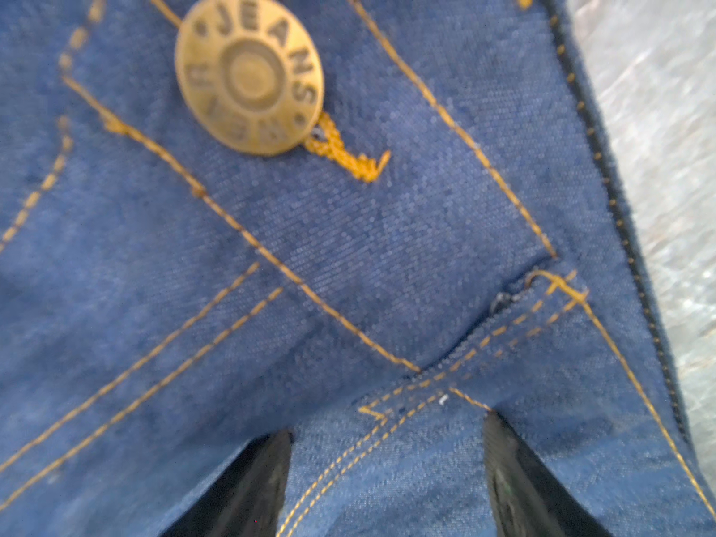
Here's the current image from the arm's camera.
What's the range from the camera to the waistband at pixel column 371, row 255?
[1] 0.032 m
[2] 0.067 m
[3] 0.138 m
[4] 0.016 m
Answer: 2
Which one is closer up, point column 304, row 489 or the brass button at pixel column 250, row 76?
[1] point column 304, row 489
[2] the brass button at pixel column 250, row 76
Answer: 2
depth from camera for point column 625, row 155
[1] 0.031 m
[2] 0.059 m
Answer: 2
